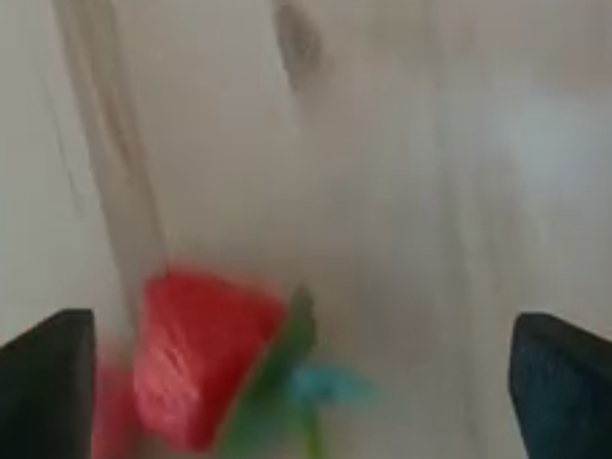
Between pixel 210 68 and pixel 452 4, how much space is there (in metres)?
0.051

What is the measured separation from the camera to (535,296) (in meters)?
0.178

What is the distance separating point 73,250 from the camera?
0.183 meters

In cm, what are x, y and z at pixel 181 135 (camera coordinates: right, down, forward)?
(-2.7, -2.0, 18.1)

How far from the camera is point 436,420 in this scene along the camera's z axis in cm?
17.9

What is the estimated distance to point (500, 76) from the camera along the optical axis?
17.8cm

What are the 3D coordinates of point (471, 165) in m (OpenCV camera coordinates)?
(0.033, -0.013, 0.179)

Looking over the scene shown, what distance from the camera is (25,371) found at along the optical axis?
8.4 cm

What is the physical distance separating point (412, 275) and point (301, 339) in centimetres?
2.6

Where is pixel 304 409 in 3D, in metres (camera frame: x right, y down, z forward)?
(-0.001, 0.037, 0.180)

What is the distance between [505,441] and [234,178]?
2.97 inches

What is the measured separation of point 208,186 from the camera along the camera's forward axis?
180 millimetres

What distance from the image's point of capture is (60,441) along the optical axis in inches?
3.48

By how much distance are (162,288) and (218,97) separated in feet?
0.138

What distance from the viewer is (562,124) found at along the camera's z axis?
177mm

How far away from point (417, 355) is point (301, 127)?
0.052 metres

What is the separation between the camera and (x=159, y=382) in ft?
0.527
